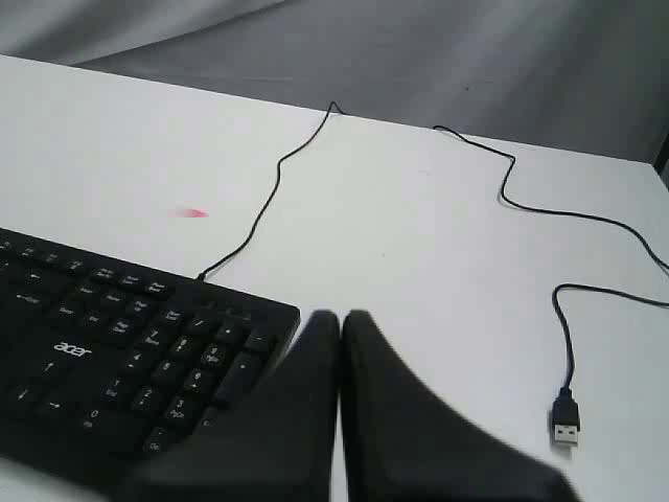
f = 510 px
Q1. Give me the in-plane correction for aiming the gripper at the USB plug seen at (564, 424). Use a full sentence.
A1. The planar move that aligns the end effector with the USB plug seen at (564, 424) is 0.139 metres to the right and 0.146 metres down.

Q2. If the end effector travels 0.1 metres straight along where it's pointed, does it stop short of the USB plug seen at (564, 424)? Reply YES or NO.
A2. YES

